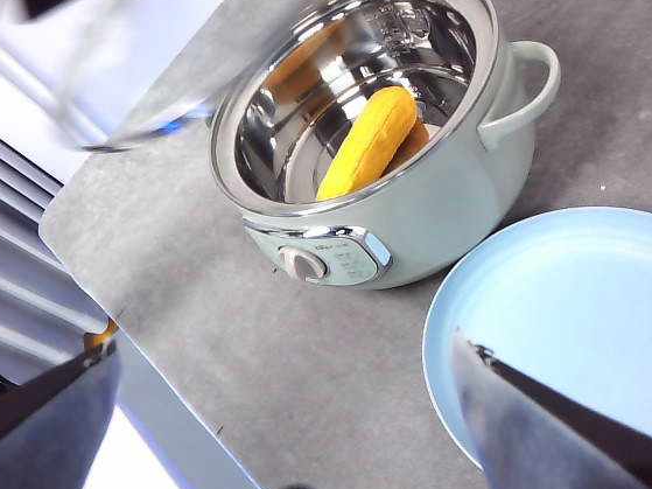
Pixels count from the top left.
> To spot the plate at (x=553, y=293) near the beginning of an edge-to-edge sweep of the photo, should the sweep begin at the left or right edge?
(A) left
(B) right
B
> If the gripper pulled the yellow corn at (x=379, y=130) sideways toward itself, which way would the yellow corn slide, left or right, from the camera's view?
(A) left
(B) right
A
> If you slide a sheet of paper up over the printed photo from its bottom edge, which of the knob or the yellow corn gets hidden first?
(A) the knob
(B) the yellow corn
A
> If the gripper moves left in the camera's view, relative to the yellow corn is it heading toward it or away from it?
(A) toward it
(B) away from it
B
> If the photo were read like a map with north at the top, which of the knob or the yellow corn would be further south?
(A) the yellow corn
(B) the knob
B
